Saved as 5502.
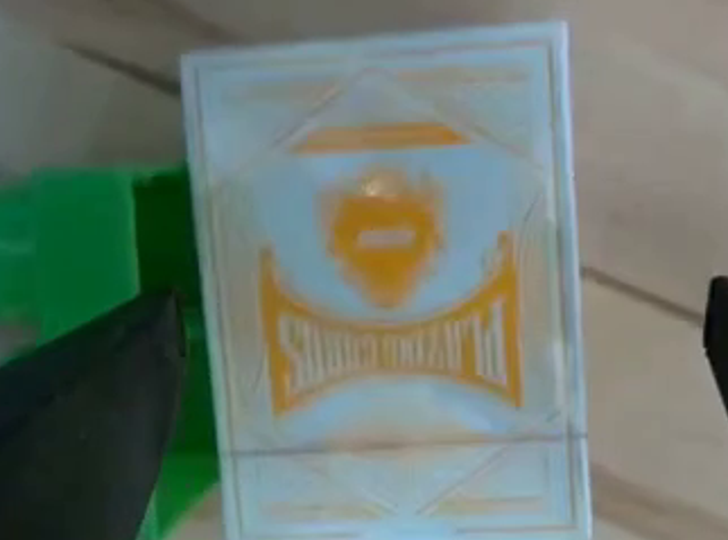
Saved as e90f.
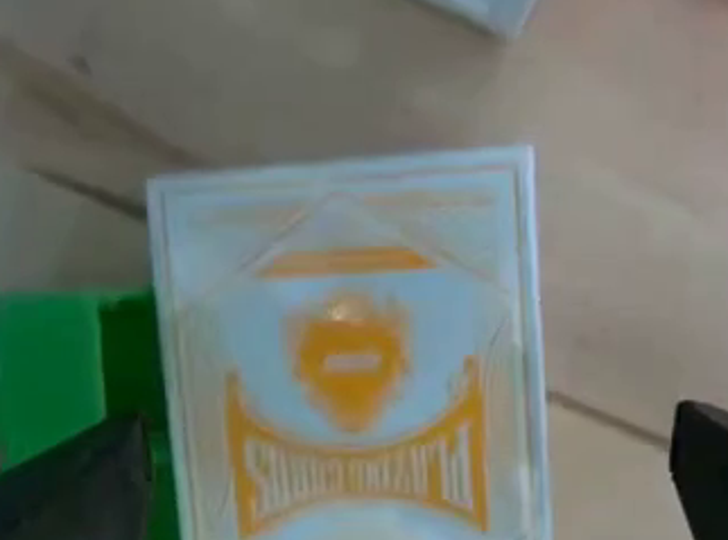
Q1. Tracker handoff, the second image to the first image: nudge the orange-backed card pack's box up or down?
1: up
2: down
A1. 1

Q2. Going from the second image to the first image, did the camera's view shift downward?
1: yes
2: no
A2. 1

